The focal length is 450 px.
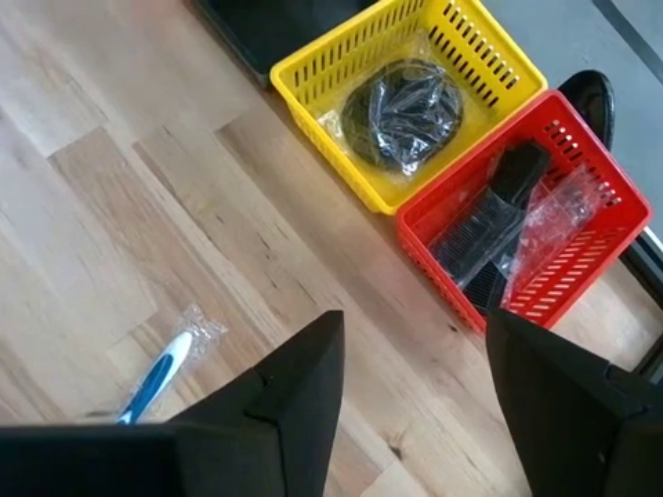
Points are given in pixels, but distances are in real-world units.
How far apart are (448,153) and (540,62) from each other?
4.492 ft

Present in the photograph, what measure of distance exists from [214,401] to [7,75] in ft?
1.086

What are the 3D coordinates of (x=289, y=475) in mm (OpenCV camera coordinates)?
(-6, 32, 63)

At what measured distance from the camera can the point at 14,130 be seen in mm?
298

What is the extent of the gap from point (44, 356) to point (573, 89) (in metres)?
0.403

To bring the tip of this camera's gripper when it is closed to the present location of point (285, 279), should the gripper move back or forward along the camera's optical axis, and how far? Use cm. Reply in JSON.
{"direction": "forward", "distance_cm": 19.5}

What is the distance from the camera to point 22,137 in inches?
11.73

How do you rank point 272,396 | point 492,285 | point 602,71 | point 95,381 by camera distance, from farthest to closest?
point 602,71 > point 492,285 > point 95,381 > point 272,396

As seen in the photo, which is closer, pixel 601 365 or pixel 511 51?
pixel 601 365

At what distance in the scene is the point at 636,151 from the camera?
4.559 feet

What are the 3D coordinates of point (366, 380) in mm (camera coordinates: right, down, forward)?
(24, 88, 296)

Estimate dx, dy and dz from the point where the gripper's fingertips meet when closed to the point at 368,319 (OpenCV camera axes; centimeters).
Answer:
(0.3, 3.0, 19.7)

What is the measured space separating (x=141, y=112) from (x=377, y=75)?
164mm

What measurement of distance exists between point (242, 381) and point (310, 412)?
0.038ft

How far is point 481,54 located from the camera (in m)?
0.311

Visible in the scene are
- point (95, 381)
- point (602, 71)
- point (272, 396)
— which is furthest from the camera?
point (602, 71)

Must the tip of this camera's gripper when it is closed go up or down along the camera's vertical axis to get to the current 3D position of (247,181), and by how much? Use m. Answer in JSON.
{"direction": "up", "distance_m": 0.064}

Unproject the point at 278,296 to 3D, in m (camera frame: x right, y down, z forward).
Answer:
(-0.034, 0.031, 0.299)

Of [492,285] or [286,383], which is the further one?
[492,285]

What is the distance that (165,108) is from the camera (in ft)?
1.027

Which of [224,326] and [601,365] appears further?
[224,326]

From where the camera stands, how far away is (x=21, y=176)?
293mm

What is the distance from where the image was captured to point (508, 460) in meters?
0.299

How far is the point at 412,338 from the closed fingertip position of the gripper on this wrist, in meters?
0.206

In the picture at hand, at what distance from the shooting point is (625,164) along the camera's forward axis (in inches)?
53.98

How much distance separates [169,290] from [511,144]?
0.842 feet

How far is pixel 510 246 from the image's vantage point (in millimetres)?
304
